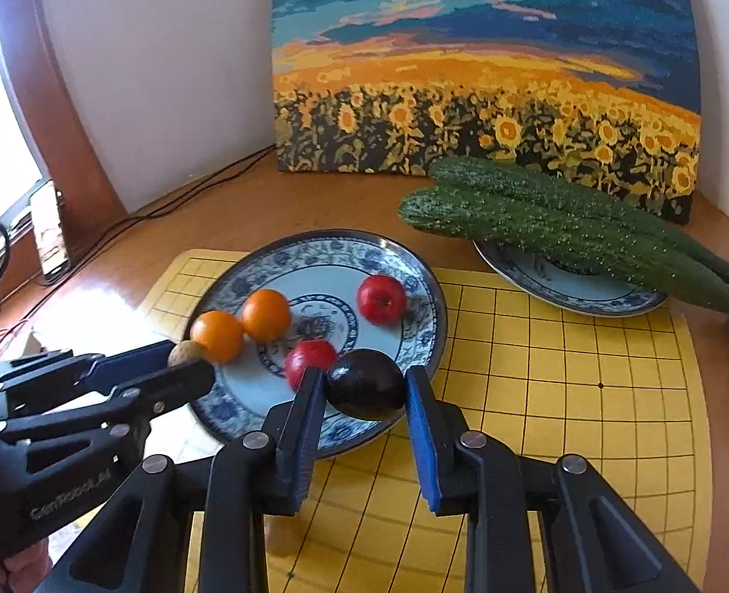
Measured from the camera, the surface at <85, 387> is 11.4 cm away.
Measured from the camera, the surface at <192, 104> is 38.5 cm away.
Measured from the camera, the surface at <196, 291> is 27.0 cm away.
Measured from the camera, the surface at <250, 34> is 34.4 cm away.
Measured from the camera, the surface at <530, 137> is 26.9 cm away.
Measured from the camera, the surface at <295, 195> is 35.9 cm away.
